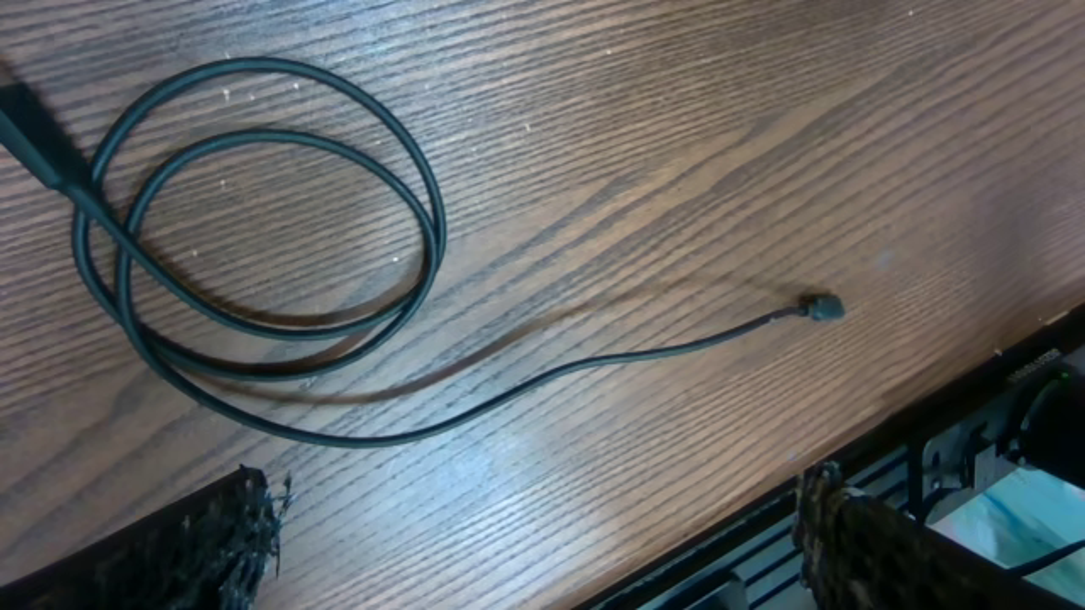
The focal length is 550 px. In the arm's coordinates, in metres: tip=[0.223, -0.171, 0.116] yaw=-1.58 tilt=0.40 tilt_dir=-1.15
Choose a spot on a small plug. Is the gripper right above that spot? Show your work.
Small plug: at (823, 309)
Spot straight below the gripper: (422, 305)
Gap right in the image ≈ 0.199 m
Gap up in the image ≈ -0.021 m
Image right, in the arm's axes = (cos(yaw), sin(yaw)) = (cos(-1.58), sin(-1.58)) = (-0.009, -1.000)
Image up, in the arm's axes = (-sin(yaw), cos(yaw)) = (1.000, -0.009)
Move = gap right · image right + gap up · image up = 0.199 · (-0.009, -1.000) + (-0.021) · (1.000, -0.009) = (-0.023, -0.199) m
Goal = tip + move = (0.223, -0.171) + (-0.023, -0.199) = (0.200, -0.370) m
Length of the move = √((-0.023)² + (-0.199)²) = 0.200 m
Lined up (within 0.02 m)? 0.200 ≥ 0.02, so no
